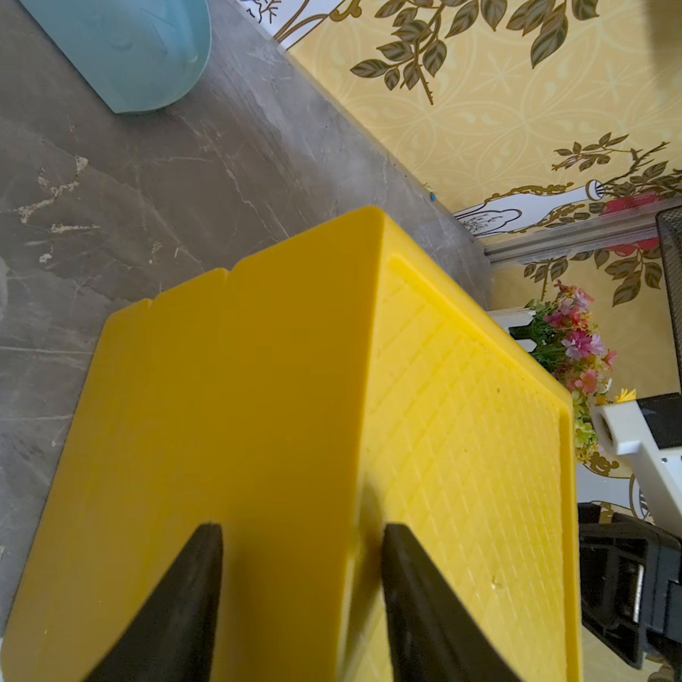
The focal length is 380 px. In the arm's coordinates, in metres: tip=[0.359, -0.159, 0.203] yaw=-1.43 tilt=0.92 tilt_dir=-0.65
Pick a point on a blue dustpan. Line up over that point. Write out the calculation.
Blue dustpan: at (137, 46)
Going straight down, the gripper lands at: (293, 547)
Gap right in the picture ≈ 0.023 m, ignoring height (the point only appears left of the landing spot because of the viewpoint)
Gap up in the picture ≈ 0.274 m
Picture right, in the arm's axes = (cos(yaw), sin(yaw)) = (cos(-1.43), sin(-1.43)) = (0.140, -0.990)
Picture up, in the arm's axes = (-sin(yaw), cos(yaw)) = (0.990, 0.140)
Move = gap right * picture right + gap up * picture up = 0.023 * (0.140, -0.990) + 0.274 * (0.990, 0.140) = (0.274, 0.016) m
Goal = tip + move = (0.359, -0.159) + (0.274, 0.016) = (0.633, -0.143) m
Length of the move = sqrt(0.274^2 + 0.016^2) = 0.274 m
Lined up before the move (within 0.02 m)? 0.274 >= 0.02, so no
